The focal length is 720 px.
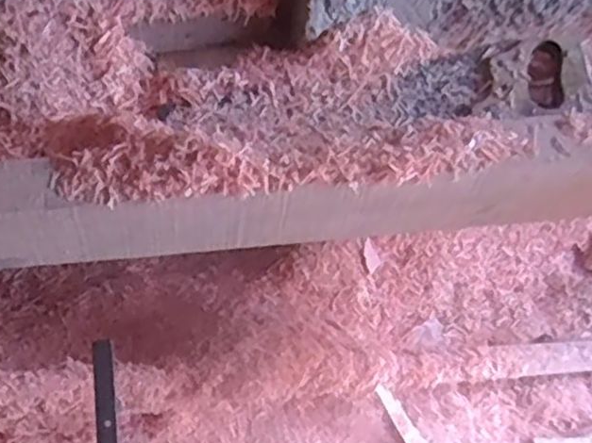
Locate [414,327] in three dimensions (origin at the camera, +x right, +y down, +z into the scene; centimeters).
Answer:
(19.8, 19.0, 128.6)

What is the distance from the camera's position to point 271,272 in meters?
1.154

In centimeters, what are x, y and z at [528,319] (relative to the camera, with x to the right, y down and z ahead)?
(42.9, 19.4, 143.0)

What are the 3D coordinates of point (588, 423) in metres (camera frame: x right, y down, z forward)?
(0.528, 0.378, 1.380)

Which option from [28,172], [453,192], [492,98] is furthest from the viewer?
[492,98]

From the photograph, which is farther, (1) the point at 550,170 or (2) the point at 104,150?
(1) the point at 550,170

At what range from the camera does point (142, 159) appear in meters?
0.725

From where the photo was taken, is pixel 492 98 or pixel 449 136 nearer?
pixel 449 136

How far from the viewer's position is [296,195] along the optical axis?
2.528 ft

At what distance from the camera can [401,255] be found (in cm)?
126.9

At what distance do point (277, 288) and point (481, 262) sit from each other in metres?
0.442

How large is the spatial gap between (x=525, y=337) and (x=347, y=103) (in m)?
0.738

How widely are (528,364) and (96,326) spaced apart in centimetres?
74.3

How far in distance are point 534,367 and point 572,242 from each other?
324 mm

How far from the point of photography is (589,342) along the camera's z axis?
141.0 cm

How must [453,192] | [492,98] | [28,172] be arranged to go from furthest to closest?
[492,98]
[453,192]
[28,172]

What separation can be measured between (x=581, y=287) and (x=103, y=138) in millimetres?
1089

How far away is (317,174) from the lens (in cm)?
75.1

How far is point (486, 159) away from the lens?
795 millimetres

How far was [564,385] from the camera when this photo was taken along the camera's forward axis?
4.605 feet

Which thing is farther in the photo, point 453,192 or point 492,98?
point 492,98

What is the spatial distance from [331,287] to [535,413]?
0.495 metres

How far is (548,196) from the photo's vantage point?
2.858 feet
